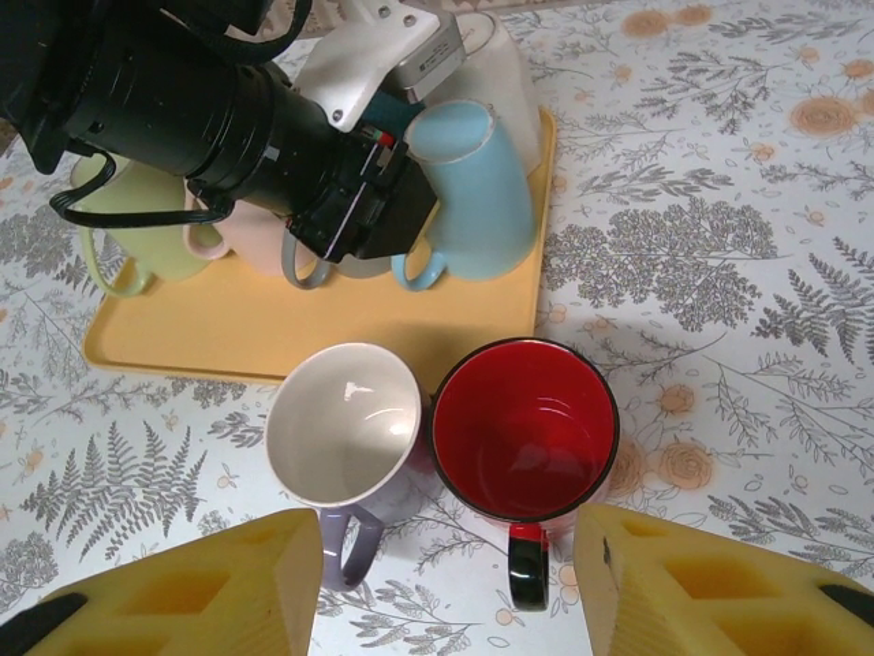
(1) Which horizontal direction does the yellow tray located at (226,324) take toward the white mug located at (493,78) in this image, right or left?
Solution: right
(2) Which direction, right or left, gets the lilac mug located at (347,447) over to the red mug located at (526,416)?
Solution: right
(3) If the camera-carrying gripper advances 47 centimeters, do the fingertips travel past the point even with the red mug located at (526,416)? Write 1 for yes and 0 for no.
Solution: 1
